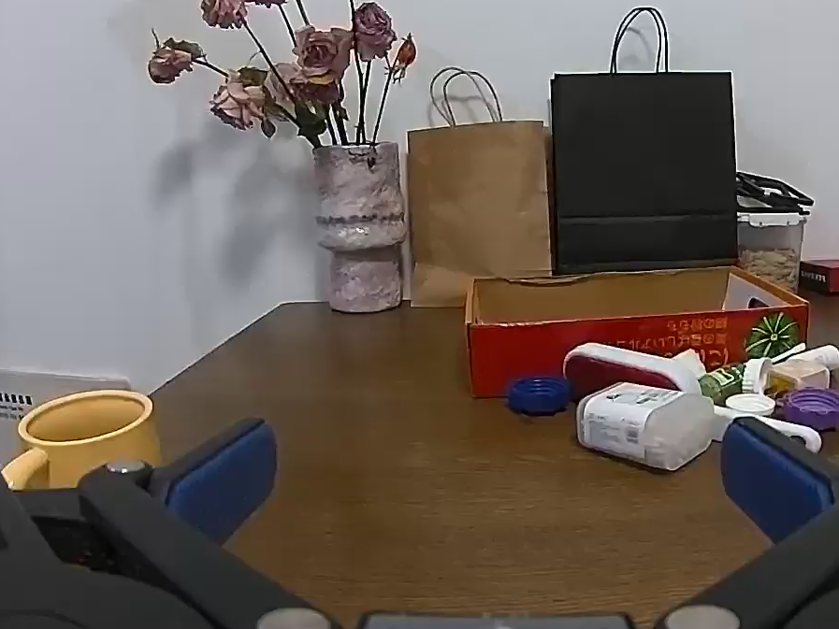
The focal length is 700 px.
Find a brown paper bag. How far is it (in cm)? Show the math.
Pixel: (475, 182)
Edges: (408, 188), (547, 183)
Apparent size = √((547 − 408)² + (188 − 183)²) = 139 px
Actual size ≈ 20.6 cm
Depth = focal length × actual size / apparent size = 700 × 20.6 / 139 = 103.7 cm
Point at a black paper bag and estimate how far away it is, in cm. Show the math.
Pixel: (642, 144)
Edges: (552, 142), (733, 137)
Apparent size = √((733 − 552)² + (142 − 137)²) = 181 px
Actual size ≈ 25.3 cm
Depth = focal length × actual size / apparent size = 700 × 25.3 / 181 = 97.8 cm
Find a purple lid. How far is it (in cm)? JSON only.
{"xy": [808, 406], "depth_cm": 50.5}
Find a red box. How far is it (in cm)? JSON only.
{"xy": [522, 326], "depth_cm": 61.6}
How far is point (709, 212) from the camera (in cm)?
93.8
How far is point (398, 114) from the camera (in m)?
1.050
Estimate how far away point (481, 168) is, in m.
1.001
